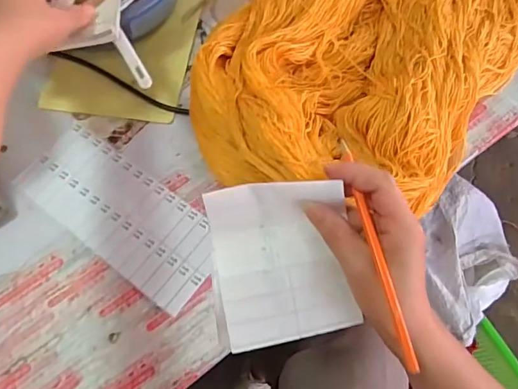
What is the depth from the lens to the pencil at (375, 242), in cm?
30.4
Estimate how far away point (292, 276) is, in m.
0.316
